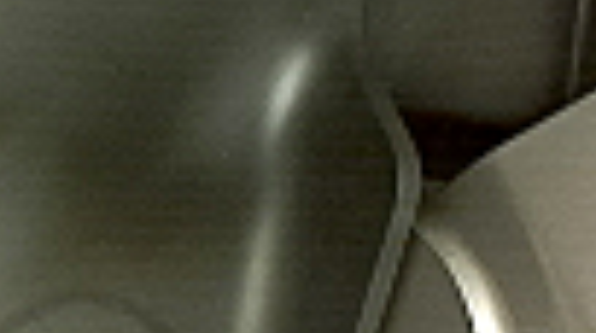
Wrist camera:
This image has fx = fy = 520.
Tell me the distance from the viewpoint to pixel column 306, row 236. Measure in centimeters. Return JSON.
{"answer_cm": 21.3}
